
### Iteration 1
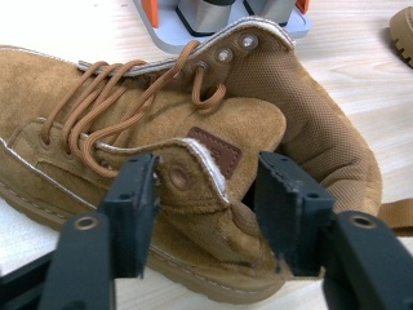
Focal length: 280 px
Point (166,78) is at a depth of 15 cm.
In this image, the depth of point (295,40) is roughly 40 cm.
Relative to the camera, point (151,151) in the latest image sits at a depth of 13 cm.

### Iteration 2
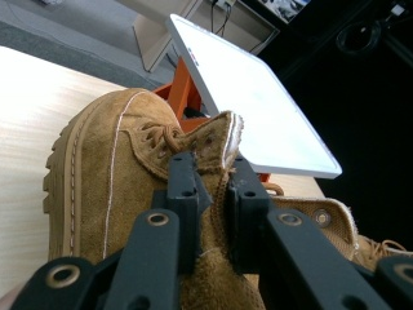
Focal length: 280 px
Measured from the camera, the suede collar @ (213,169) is 10 cm away.

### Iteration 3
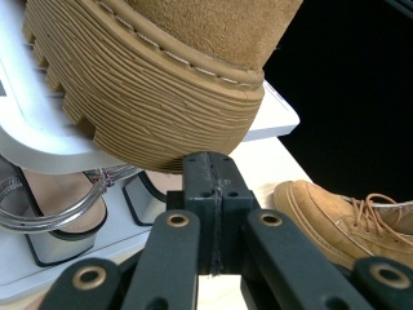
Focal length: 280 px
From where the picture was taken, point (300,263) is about 6 cm away.
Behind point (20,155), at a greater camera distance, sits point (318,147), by 111 cm.
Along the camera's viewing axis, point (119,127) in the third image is 11 cm out.

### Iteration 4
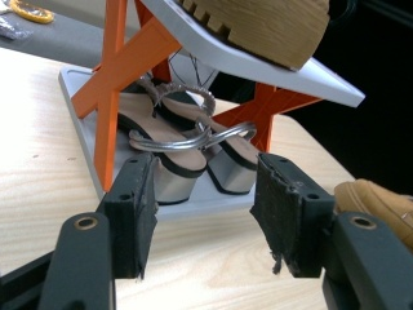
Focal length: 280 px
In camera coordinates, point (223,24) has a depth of 18 cm.
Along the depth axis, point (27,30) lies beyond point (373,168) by 46 cm.
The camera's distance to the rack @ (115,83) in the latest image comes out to 24 cm.

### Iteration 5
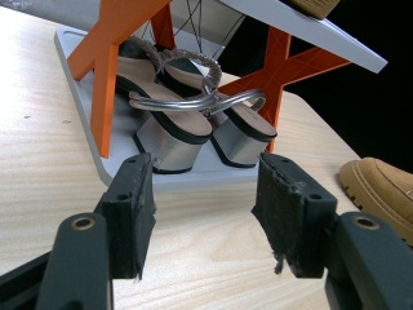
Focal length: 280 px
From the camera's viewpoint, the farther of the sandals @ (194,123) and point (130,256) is the sandals @ (194,123).
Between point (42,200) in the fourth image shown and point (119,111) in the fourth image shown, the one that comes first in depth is point (42,200) in the fourth image shown.
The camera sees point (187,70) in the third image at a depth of 10 cm.
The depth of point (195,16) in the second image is 159 cm.
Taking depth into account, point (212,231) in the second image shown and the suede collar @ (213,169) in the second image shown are 2 cm apart.
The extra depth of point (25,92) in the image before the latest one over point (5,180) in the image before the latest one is 9 cm.
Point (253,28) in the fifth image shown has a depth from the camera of 138 cm.
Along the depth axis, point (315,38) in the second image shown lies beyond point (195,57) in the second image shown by 105 cm.
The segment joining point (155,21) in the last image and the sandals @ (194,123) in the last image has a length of 23 cm.
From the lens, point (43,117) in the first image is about 16 cm away.
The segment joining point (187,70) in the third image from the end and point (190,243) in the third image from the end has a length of 7 cm.
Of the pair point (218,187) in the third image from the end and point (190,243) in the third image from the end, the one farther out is point (218,187) in the third image from the end.
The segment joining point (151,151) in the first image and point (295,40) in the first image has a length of 35 cm.
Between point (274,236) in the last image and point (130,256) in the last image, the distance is 5 cm.
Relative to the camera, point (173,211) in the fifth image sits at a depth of 25 cm.
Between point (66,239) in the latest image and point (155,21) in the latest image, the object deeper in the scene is point (155,21) in the latest image.
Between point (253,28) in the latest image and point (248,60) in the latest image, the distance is 15 cm.
